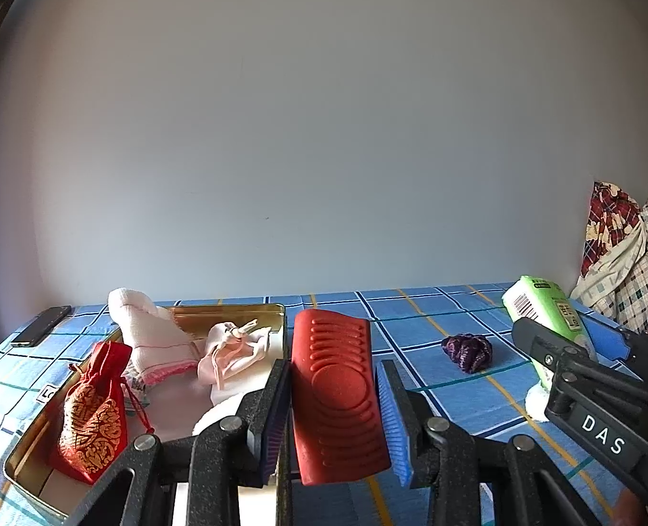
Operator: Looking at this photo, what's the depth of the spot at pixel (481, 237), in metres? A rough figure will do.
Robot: Around 0.57 metres.
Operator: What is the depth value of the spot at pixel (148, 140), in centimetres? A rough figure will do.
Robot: I'd estimate 42 centimetres.
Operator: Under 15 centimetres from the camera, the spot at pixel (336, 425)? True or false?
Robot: True
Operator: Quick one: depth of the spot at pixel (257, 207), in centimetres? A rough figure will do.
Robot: Close to 49 centimetres.
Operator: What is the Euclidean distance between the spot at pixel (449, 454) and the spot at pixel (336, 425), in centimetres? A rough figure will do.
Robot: I get 5 centimetres.
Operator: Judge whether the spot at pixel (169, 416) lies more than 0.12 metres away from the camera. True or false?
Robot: True
